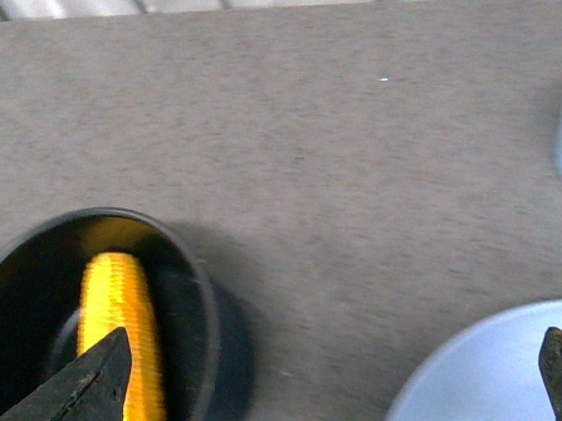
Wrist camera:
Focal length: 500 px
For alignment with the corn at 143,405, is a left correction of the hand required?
yes
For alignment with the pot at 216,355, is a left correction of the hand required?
yes
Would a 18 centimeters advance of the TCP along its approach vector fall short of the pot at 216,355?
no
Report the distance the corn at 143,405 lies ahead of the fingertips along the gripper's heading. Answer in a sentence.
Ignoring sideways offset, the corn at 143,405 is ahead of the fingertips along the gripper's pointing direction by 12.1 centimeters.
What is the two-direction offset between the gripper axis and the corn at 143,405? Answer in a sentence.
To line the gripper up with the corn at 143,405 in its own frame, it should move 8.8 centimeters left and 16.2 centimeters down.
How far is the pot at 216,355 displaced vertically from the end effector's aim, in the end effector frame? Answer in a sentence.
In the tool frame, the up-or-down offset from the tool line to the pot at 216,355 is 10.3 centimeters down.
